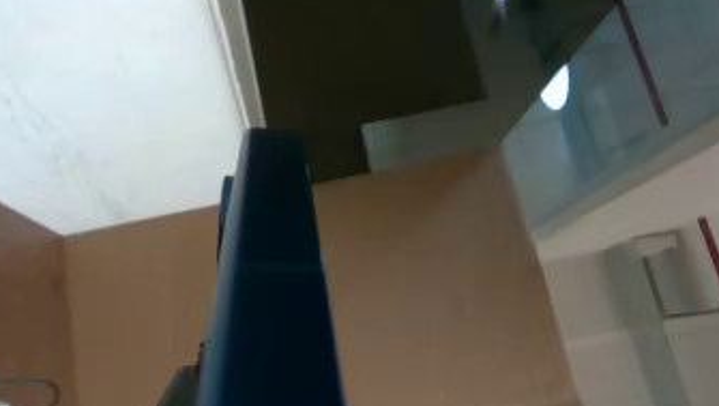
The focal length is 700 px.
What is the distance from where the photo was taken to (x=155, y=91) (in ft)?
2.206

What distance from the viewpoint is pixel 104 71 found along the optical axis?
0.606 m

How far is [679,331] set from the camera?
127.04 inches

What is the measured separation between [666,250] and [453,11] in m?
2.920

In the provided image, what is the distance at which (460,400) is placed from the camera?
110.0 cm

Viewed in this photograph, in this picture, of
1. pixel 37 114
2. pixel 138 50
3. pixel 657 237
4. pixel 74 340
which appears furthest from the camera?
pixel 657 237

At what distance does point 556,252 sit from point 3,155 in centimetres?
318.2

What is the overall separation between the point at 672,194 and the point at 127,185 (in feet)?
6.904

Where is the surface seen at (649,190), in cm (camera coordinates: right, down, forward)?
(95.1, -5.0, 249.2)

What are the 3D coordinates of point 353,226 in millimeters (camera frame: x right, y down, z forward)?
(-16, 37, 1160)

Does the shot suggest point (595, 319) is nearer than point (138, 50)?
No

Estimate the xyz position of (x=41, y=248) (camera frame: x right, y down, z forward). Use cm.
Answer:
(-49.9, 7.2, 104.1)

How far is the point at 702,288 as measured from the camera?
10.653ft

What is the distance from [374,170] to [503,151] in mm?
213

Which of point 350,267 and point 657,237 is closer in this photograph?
point 350,267

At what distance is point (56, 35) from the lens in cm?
52.3

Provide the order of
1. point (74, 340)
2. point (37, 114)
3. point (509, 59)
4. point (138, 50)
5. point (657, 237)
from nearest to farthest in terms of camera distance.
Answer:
point (138, 50) → point (37, 114) → point (509, 59) → point (74, 340) → point (657, 237)

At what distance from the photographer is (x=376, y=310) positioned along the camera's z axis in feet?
3.703

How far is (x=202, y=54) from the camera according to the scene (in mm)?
622

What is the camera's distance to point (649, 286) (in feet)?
11.221

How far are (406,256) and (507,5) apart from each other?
1.479 feet

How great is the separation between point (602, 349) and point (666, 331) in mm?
384

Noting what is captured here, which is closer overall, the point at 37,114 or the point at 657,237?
the point at 37,114
